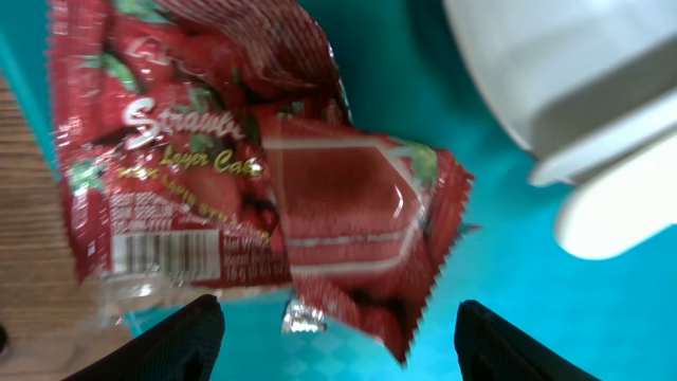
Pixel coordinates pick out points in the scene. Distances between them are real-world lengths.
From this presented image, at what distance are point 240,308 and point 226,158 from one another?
0.083 m

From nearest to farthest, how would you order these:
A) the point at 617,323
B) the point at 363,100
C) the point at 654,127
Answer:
the point at 654,127 < the point at 363,100 < the point at 617,323

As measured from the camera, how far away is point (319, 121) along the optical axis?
0.093 m

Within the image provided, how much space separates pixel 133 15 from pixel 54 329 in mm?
175

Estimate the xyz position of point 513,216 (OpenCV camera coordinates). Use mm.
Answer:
(62, 9, 122)

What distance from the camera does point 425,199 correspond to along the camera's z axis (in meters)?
0.089

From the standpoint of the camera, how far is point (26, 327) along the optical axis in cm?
17.3

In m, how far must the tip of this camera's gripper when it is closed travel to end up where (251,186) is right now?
0.043

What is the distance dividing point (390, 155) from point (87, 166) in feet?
0.284

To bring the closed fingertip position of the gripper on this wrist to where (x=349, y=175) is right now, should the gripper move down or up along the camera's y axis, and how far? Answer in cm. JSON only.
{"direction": "up", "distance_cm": 3.8}

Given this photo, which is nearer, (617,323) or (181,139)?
(181,139)

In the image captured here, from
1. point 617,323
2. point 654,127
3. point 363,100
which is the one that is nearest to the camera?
point 654,127

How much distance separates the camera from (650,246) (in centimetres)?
12.5

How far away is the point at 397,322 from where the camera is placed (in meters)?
0.093

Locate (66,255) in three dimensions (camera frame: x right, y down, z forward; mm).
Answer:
(-119, 28, 148)

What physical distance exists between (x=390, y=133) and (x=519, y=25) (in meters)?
0.045

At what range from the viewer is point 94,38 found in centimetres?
8.1

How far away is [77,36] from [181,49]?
2.3 centimetres

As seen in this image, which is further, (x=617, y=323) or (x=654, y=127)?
(x=617, y=323)

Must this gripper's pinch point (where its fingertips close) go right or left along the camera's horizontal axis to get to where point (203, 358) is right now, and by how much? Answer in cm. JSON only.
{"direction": "left", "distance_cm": 3.3}

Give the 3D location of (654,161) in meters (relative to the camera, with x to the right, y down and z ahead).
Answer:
(0.074, -0.007, 0.080)

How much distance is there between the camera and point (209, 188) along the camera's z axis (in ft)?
0.333

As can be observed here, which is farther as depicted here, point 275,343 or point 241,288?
point 275,343

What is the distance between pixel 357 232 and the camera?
0.091 meters

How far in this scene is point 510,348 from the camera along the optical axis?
0.221 ft

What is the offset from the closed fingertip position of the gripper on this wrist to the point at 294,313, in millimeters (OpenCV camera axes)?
(-19, 20, 55)

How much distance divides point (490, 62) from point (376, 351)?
13.4cm
